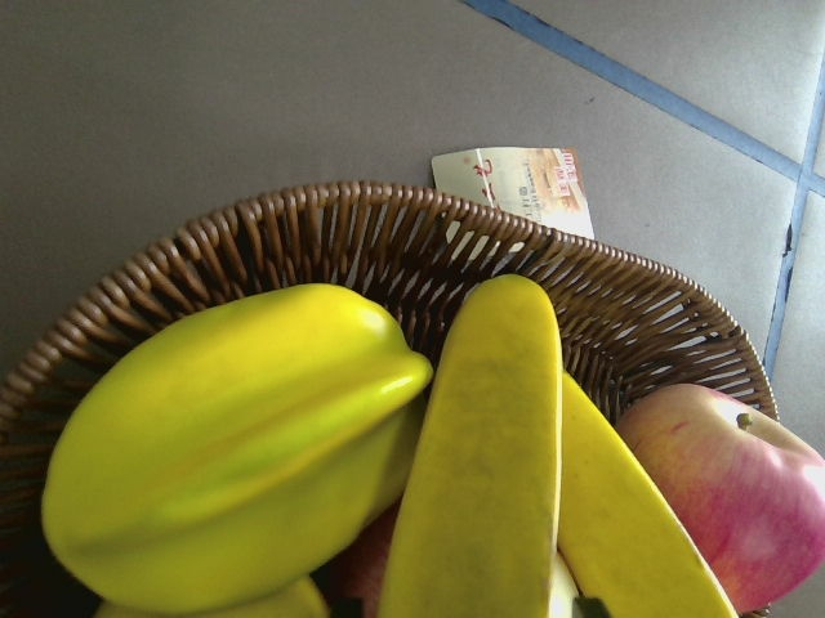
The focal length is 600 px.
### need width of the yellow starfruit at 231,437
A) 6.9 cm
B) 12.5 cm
A) 6.9 cm

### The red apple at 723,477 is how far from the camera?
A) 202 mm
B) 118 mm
A) 202 mm

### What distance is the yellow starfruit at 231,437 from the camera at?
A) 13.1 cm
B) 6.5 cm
A) 13.1 cm

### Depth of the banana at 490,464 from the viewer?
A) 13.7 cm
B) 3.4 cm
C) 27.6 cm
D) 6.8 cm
A) 13.7 cm

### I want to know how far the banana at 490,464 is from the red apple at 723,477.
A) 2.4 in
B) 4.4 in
B) 4.4 in

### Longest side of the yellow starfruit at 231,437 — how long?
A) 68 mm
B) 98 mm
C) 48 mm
B) 98 mm

